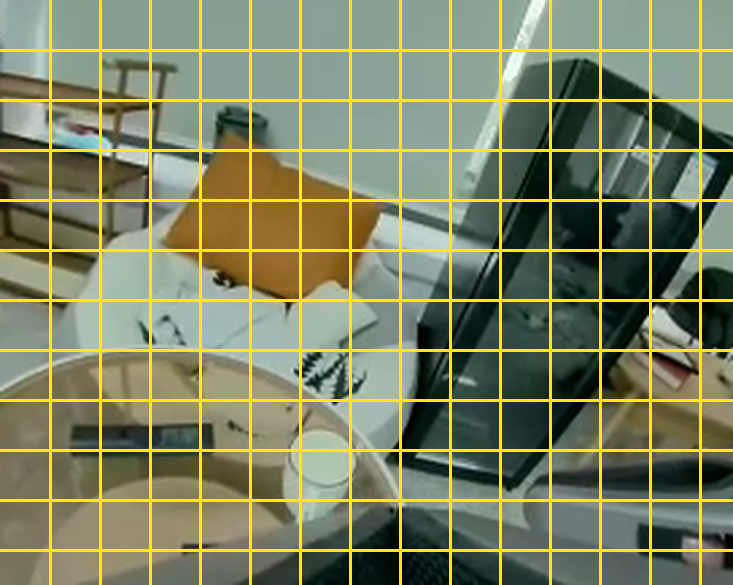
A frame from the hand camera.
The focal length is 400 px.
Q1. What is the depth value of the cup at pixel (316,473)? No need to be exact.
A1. ~39 cm

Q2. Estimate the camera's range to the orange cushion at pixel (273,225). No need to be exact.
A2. ~111 cm

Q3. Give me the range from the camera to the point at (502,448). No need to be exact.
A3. ~99 cm

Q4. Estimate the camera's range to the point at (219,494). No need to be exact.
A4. ~64 cm

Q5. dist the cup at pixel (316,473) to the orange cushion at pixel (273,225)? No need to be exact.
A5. ~83 cm

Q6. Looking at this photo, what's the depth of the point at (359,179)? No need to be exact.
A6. ~147 cm

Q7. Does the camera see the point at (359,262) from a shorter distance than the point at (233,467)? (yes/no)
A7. no

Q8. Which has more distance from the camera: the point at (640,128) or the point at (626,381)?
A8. the point at (626,381)

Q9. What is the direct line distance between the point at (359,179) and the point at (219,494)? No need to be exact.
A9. ~115 cm

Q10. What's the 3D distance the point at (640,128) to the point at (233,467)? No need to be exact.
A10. ~91 cm

